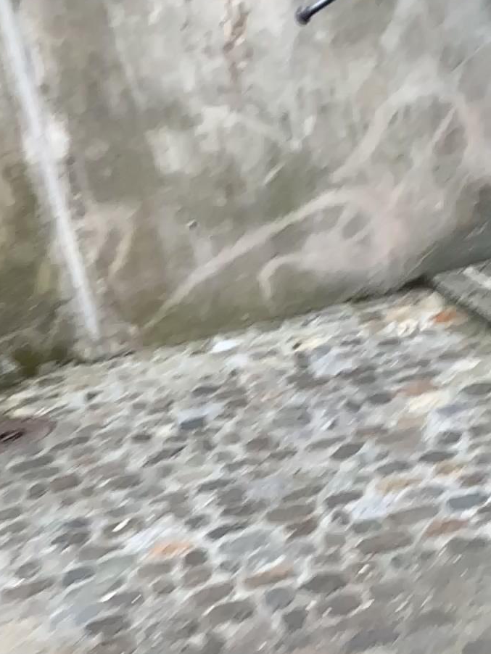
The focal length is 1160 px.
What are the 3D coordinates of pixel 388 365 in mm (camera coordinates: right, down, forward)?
(402, 107, 3228)

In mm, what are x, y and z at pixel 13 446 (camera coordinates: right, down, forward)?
(-640, 332, 3245)

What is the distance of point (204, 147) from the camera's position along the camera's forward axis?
388 cm

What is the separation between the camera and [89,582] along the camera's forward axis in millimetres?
2477

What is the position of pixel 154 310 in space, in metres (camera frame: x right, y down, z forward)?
(-0.30, -0.05, 3.94)

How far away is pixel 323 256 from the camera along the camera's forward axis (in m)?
3.97

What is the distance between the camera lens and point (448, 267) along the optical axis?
3.95 metres

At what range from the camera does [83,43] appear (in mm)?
3787

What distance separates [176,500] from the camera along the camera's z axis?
2.75 metres

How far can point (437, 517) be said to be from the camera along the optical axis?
7.91ft

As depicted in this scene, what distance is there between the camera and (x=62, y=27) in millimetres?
3773

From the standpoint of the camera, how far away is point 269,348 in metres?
3.55
